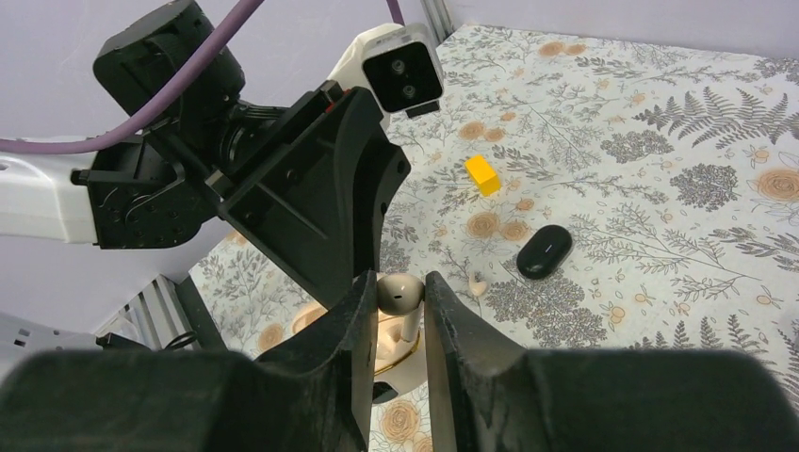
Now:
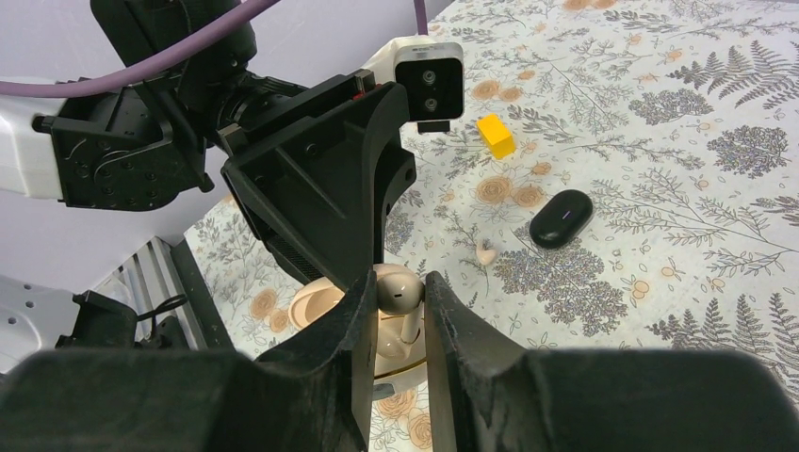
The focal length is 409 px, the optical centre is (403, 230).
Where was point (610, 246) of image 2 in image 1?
[589, 275]
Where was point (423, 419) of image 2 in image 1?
[427, 442]
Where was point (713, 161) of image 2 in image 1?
[676, 196]
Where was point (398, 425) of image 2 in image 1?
[403, 448]
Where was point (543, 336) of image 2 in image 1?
hidden
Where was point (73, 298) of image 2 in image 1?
[97, 341]
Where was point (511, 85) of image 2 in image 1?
[494, 126]
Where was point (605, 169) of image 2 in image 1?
[582, 205]
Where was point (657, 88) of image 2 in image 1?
[624, 130]
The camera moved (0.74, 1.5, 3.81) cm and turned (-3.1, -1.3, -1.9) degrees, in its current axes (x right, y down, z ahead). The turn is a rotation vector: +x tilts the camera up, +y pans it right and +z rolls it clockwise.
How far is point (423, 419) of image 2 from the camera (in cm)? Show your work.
Same point in image 1: (427, 442)
Lens distortion: small
With the camera's turn undone = (427, 442) rotated by (3.1, 1.3, 1.9) degrees = (429, 416)
Disparity in x = 429 - 423 = 6 px, too small to triangulate
Depth by eye ≈ 34.1 cm
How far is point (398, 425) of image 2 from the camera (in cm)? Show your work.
Same point in image 1: (403, 448)
Lens distortion: small
With the camera's turn undone = (403, 448) rotated by (3.1, 1.3, 1.9) degrees = (405, 420)
Disparity in x = 405 - 398 = 7 px, too small to triangulate
Depth by eye ≈ 34.7 cm
